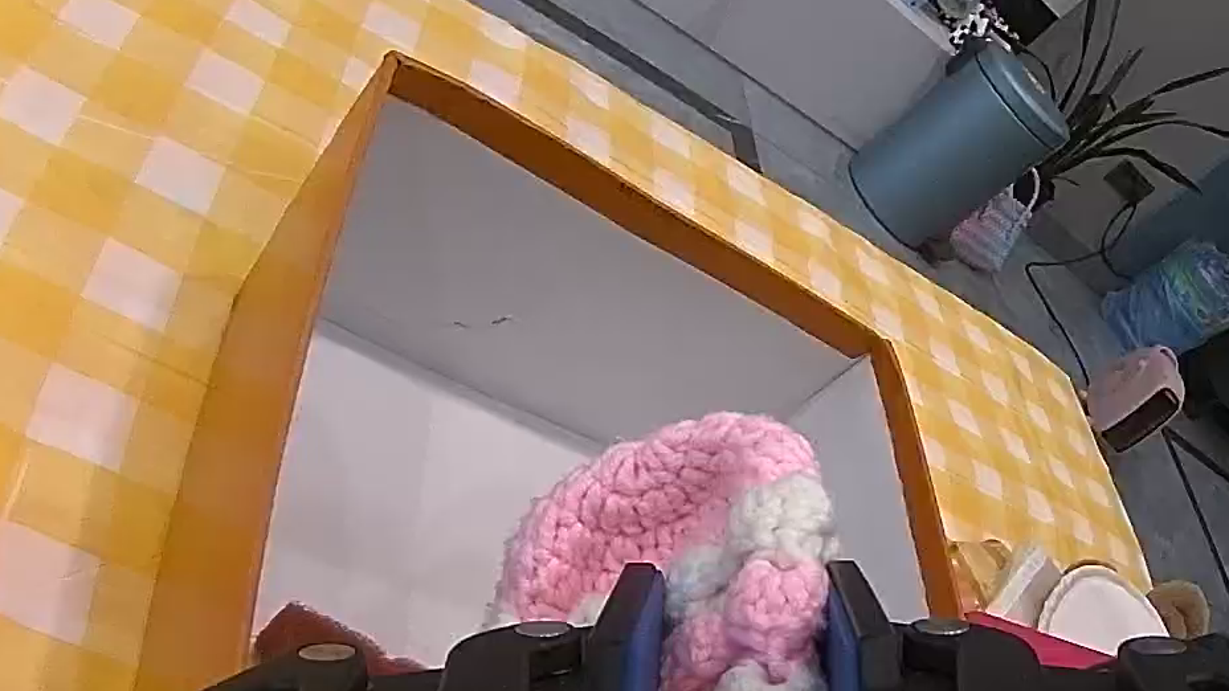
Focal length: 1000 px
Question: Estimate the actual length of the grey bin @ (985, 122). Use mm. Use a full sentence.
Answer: The maximum extent of the grey bin @ (985, 122) is roughly 410 mm.

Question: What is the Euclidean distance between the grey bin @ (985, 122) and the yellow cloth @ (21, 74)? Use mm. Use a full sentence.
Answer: Measured in 3D, the distance from the grey bin @ (985, 122) to the yellow cloth @ (21, 74) is 1693 mm.

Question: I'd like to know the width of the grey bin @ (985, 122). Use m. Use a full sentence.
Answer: For the grey bin @ (985, 122), the width is 0.227 m.

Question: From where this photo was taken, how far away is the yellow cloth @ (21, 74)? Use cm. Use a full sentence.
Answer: The yellow cloth @ (21, 74) lies at roughly 27.6 cm from the camera.

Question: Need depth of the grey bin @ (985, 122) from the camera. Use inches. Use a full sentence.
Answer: Relative to the camera, the grey bin @ (985, 122) sits at a depth of 70.2 in.

